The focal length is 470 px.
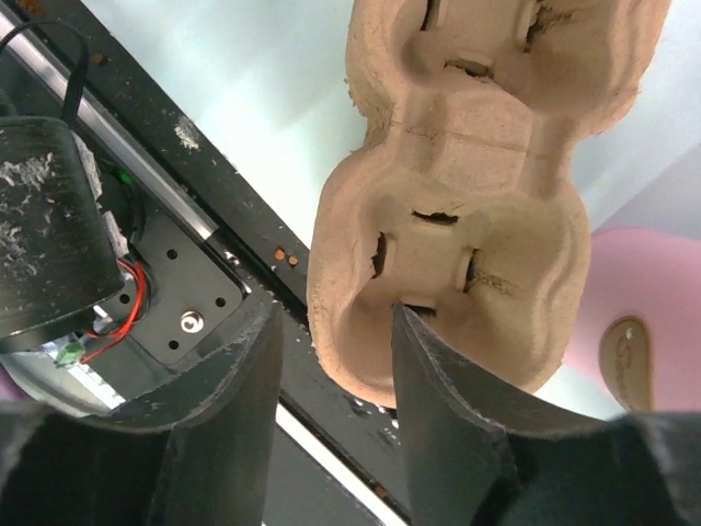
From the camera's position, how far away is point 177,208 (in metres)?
0.282

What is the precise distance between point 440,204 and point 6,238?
0.159 m

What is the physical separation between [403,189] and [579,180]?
0.548 ft

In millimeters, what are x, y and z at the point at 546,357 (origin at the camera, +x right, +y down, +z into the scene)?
(80, 39, 195)

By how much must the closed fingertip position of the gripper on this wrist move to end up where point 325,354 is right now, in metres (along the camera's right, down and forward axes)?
(-0.005, 0.018, 0.031)

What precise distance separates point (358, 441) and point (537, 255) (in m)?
0.195

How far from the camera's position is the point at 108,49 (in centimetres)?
27.1

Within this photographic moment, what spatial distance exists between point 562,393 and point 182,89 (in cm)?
31.9

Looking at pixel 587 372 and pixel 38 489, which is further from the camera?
pixel 587 372

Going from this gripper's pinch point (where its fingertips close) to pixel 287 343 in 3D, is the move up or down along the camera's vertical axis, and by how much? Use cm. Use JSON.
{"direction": "down", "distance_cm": 3.5}

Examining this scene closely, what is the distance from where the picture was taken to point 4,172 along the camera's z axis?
0.475ft

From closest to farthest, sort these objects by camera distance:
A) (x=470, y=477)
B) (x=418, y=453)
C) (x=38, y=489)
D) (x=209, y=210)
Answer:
(x=38, y=489) → (x=470, y=477) → (x=418, y=453) → (x=209, y=210)

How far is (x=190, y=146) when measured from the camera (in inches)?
11.49

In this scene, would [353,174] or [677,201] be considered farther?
[677,201]

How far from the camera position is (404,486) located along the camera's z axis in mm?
336

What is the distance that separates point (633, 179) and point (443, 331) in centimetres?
18.2

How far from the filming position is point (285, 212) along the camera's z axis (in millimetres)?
289

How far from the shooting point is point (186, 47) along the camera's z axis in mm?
264

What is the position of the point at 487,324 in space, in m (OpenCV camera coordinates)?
(0.062, 0.028, 0.214)

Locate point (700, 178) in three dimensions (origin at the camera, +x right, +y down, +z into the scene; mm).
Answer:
(228, -55, 309)

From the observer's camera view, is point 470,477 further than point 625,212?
No

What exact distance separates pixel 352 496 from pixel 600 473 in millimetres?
332

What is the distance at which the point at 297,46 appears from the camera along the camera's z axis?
0.270 meters

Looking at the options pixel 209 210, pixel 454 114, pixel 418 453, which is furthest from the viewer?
pixel 209 210

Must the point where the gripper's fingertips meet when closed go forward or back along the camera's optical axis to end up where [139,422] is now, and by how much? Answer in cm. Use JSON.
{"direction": "back", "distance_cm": 8.6}

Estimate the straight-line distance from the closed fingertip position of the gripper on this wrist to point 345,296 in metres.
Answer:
0.031

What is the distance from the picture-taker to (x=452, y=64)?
0.668 feet
